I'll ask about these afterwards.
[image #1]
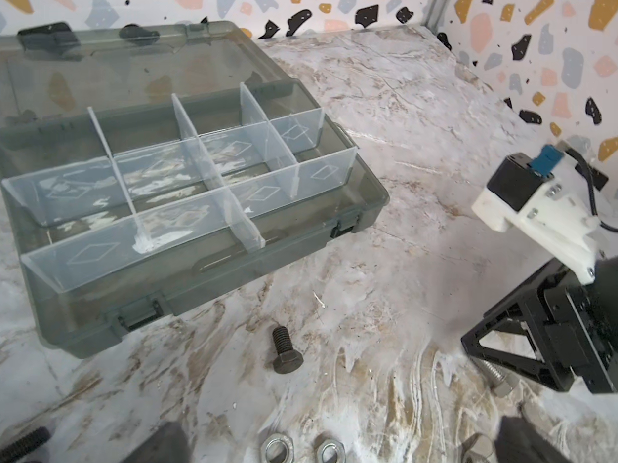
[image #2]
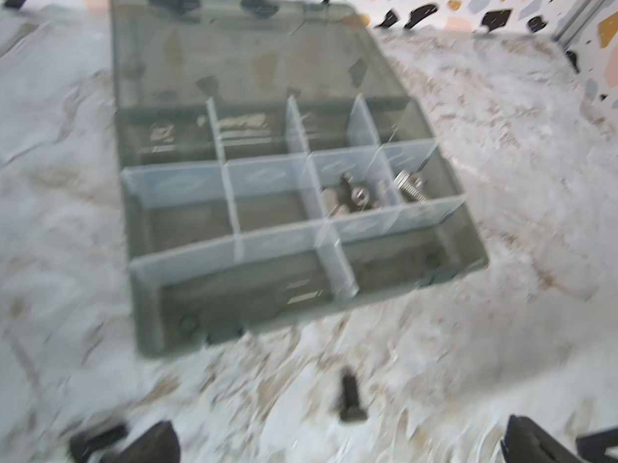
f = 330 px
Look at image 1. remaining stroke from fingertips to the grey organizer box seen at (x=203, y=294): 0.17 meters
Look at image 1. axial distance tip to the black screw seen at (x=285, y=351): 0.15 meters
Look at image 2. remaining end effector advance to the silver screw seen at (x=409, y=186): 0.28 meters
